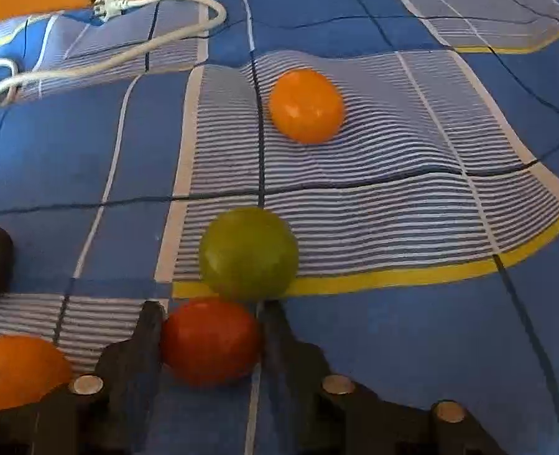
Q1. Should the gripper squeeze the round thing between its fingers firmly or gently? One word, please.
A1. Gently

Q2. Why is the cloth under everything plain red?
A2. It's actually blue, with stripes and lines.

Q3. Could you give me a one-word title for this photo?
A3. Fruit

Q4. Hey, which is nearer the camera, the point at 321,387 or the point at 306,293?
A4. the point at 321,387

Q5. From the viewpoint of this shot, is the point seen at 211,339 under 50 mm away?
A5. no

